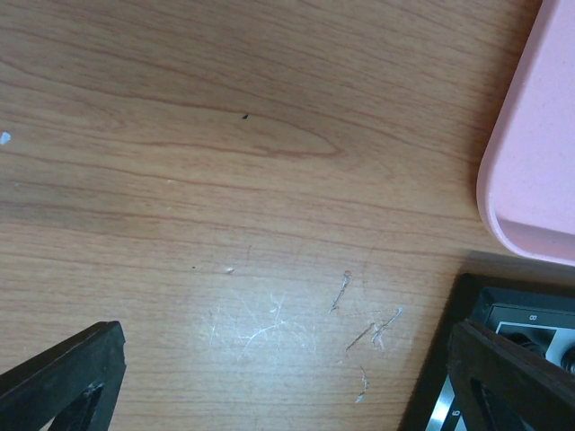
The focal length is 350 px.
gripper lateral delta to the pink tray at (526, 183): Right: 10.2 centimeters.
end effector to the pink tray axial: 6.9 centimeters.
Up/down to aim the fingers at the pink tray (camera frame): Up.
